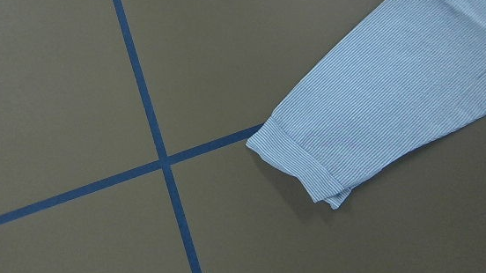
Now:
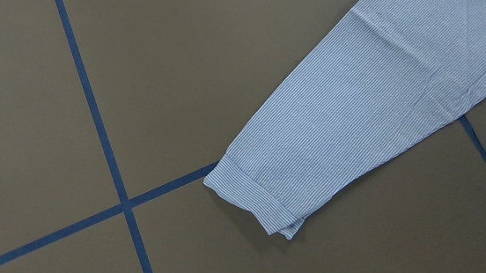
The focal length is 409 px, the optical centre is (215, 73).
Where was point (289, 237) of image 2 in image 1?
[334, 206]
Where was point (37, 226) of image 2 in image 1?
[73, 177]
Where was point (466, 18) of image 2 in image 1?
out of view
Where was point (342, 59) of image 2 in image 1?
[402, 25]
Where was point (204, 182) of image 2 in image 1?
[247, 144]
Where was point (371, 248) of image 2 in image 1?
[421, 224]
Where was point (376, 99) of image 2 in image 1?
[437, 70]
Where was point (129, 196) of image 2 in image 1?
[168, 153]
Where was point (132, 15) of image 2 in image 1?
out of view
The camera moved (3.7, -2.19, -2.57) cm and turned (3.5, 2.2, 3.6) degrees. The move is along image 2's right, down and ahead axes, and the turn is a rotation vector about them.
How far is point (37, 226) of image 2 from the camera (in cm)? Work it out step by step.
In image 1: (73, 177)
Lens distortion: small
Without the rotation = (73, 177) rotated by (-3.5, -2.2, -3.6) degrees = (60, 215)
Shift in x = 60 - 37 = 23 px
Pixels from centre = 60 - 215 = -155 px
Depth = (focal length * move right - pixels from centre * move ahead) / shift = (409 * 3.7 - (-155) * (-2.57)) / 23 = (1513.3 - 398.35) / 23 = 1114.95 / 23 = 48.5 cm
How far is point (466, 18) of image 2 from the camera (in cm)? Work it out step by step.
In image 1: out of view, so can't triangulate
Depth ≈ 51.5 cm
